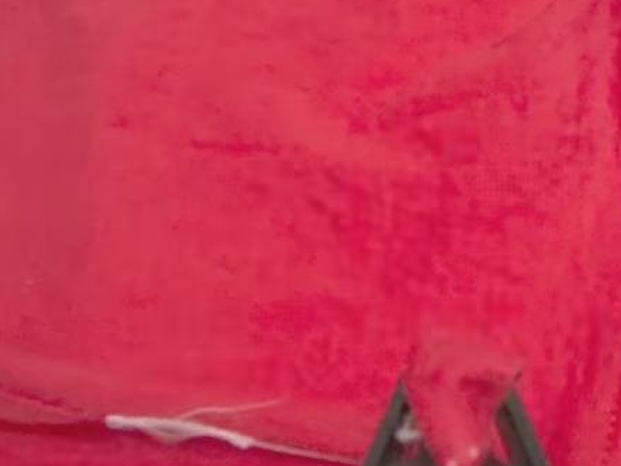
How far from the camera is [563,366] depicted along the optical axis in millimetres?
127

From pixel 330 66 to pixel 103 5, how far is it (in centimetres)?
8.5

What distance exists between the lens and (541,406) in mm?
124

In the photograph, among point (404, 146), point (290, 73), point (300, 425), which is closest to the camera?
point (300, 425)

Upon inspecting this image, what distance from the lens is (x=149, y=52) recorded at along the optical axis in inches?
8.67

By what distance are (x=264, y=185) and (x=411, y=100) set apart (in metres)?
0.042

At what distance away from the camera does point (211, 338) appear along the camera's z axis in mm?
157

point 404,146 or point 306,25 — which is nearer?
point 404,146

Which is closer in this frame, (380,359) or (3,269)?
(380,359)

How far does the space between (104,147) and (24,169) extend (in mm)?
25

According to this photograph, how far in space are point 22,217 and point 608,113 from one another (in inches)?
5.88

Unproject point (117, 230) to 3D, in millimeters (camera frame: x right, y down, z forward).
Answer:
(-46, 0, 182)

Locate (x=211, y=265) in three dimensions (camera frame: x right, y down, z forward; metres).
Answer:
(-0.022, 0.008, 0.169)

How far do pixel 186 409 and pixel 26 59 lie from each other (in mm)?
143

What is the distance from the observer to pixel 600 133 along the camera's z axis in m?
0.155

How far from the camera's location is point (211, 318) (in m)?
0.160

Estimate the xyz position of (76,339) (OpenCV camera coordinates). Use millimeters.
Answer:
(-52, 25, 168)

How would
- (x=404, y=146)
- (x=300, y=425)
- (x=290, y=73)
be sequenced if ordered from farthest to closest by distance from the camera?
1. (x=290, y=73)
2. (x=404, y=146)
3. (x=300, y=425)

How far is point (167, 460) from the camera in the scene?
147 millimetres

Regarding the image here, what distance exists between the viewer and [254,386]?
0.147 m

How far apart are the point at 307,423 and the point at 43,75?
0.149 m

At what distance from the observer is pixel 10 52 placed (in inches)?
9.69

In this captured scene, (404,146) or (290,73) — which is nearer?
(404,146)
